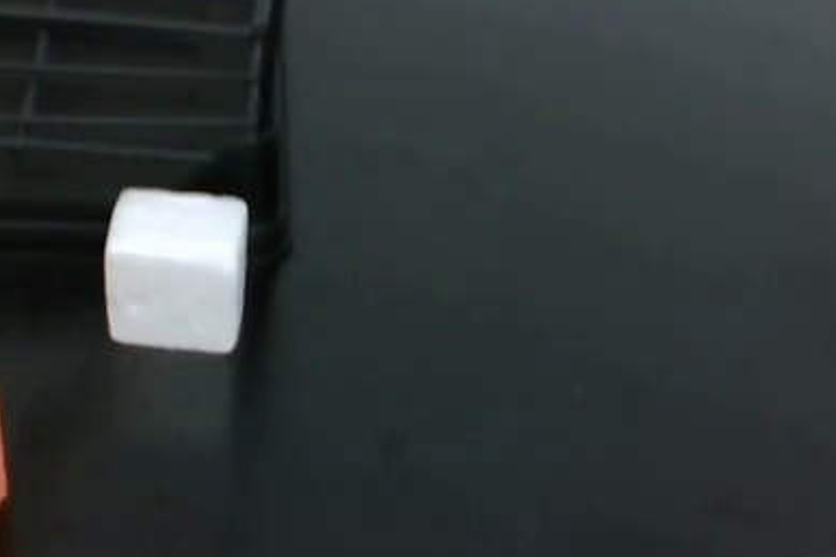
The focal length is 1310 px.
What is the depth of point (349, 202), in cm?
41.8
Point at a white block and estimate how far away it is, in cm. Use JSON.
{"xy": [176, 248], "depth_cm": 34.0}
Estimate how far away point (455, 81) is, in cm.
48.3
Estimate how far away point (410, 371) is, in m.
0.361
